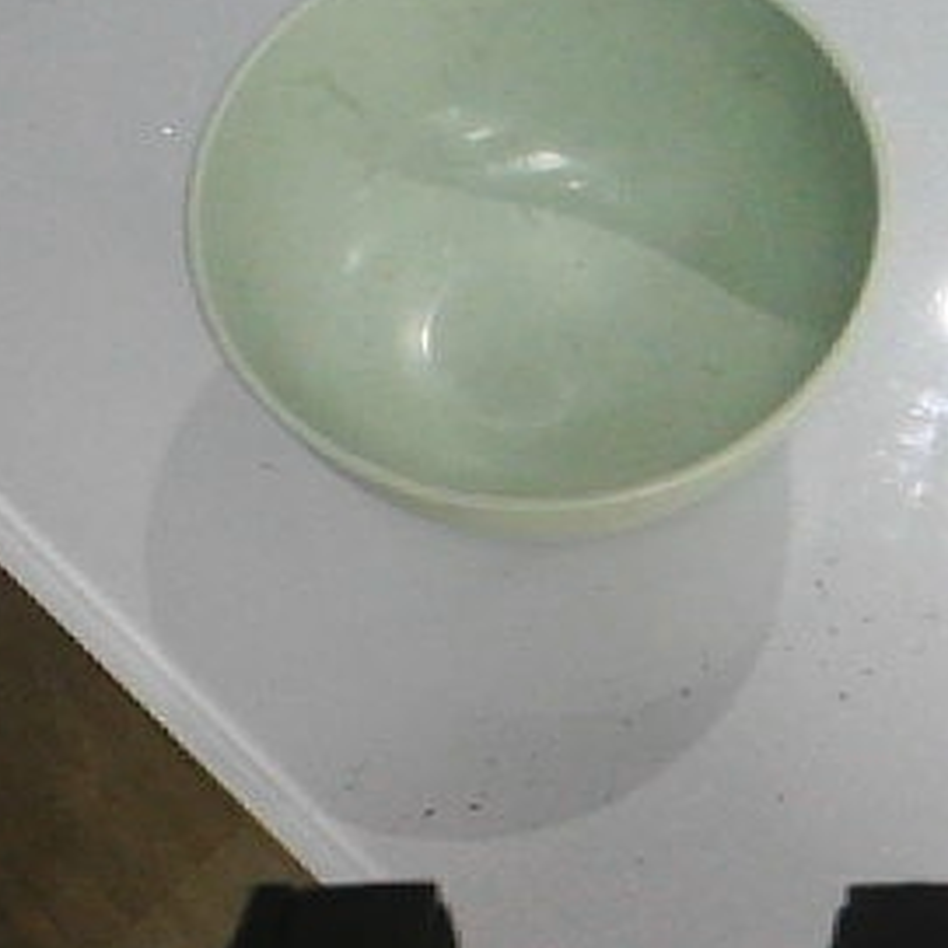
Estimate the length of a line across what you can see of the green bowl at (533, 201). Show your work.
True size ≈ 12.5 cm
Edge pixels: (267, 40), (803, 397)
Size in the image = √((803 − 267)² + (397 − 40)²) = 644 px
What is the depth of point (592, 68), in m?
0.369
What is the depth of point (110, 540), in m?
0.368
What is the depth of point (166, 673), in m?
0.358
